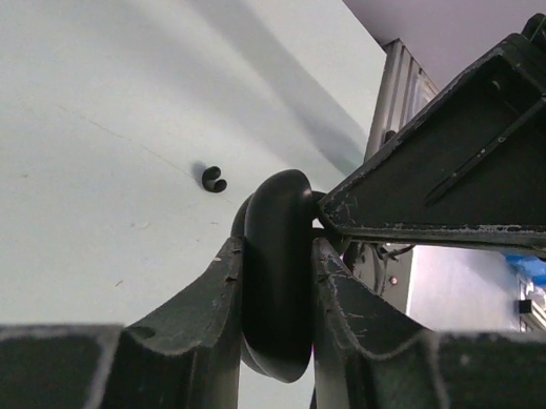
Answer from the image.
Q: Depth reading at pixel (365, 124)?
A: It's about 669 millimeters away.
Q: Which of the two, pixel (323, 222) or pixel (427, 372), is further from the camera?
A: The more distant is pixel (323, 222).
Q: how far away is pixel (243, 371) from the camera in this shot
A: The camera is 430 millimeters from pixel (243, 371).
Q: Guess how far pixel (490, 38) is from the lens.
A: I'd say 750 millimeters.
